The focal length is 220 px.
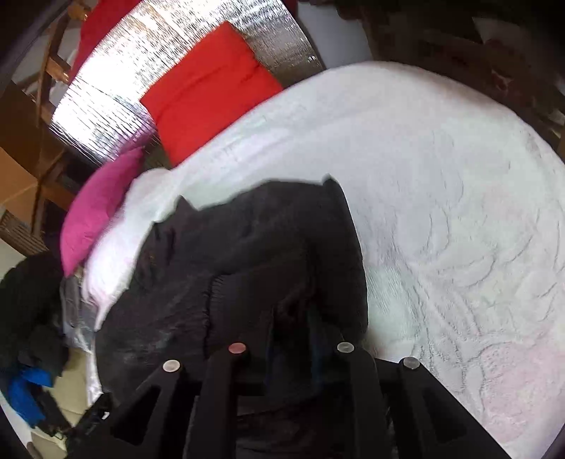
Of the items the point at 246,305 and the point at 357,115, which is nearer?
the point at 246,305

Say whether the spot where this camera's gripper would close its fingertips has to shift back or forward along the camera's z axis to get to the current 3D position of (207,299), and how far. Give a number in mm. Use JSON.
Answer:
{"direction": "forward", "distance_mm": 47}

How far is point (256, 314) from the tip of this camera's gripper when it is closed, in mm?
29

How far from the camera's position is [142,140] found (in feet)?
2.114

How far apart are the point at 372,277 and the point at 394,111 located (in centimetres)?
22.5

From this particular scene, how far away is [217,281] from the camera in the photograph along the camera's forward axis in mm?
178

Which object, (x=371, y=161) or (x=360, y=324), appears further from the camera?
(x=371, y=161)

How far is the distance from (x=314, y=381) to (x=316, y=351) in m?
0.013

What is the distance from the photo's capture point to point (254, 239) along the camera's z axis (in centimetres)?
17.1

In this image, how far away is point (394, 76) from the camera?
0.256 meters

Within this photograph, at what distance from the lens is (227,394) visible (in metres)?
0.053

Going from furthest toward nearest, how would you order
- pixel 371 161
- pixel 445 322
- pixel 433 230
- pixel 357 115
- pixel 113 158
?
pixel 113 158, pixel 357 115, pixel 371 161, pixel 433 230, pixel 445 322

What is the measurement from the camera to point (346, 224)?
0.144 metres

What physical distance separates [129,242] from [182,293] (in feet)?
1.189

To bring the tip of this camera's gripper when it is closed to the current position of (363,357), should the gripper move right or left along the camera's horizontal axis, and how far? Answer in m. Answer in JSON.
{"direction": "right", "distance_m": 0.028}

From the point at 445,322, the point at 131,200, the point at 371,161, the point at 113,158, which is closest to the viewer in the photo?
the point at 445,322

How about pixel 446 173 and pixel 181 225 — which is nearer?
pixel 446 173

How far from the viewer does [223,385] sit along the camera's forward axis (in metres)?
0.057

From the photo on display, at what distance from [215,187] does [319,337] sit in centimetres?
29.7

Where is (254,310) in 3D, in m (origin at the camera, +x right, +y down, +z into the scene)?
(-0.023, 0.046, 0.148)

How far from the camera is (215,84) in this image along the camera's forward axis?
448 millimetres

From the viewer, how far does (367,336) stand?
5.40 inches

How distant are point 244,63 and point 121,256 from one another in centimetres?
61.2

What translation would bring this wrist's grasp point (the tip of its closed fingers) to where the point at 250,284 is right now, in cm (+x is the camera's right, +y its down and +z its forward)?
(-2.8, -0.8, 2.9)

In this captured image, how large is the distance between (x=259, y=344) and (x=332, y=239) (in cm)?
8.5

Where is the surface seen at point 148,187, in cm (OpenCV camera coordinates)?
(-35.8, -15.3, 46.5)

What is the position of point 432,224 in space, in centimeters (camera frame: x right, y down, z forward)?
(11.8, -1.8, 14.5)
